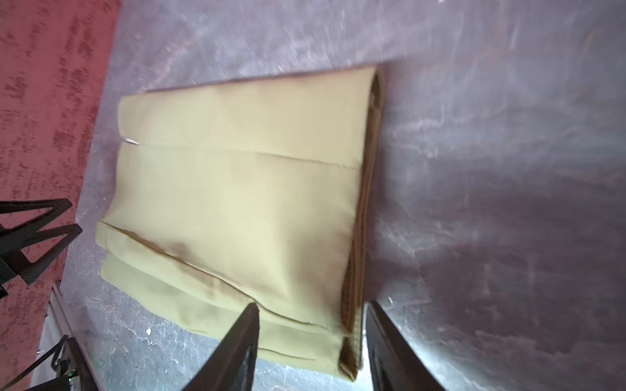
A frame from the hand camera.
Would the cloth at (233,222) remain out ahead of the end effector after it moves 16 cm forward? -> Nope.
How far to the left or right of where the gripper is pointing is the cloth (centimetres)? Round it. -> Left: 6 cm.
